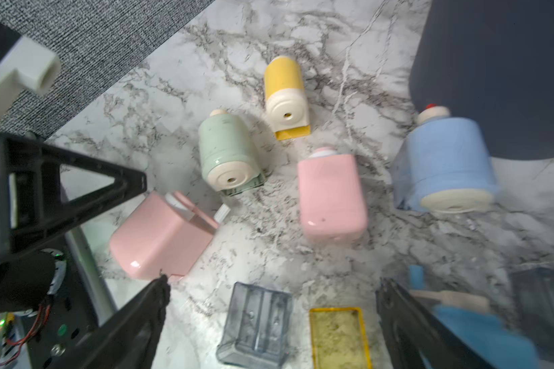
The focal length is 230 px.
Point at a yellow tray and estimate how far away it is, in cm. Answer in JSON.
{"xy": [339, 339], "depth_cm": 20.7}
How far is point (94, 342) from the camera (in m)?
0.063
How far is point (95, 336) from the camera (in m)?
0.065
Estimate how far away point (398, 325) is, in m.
0.087
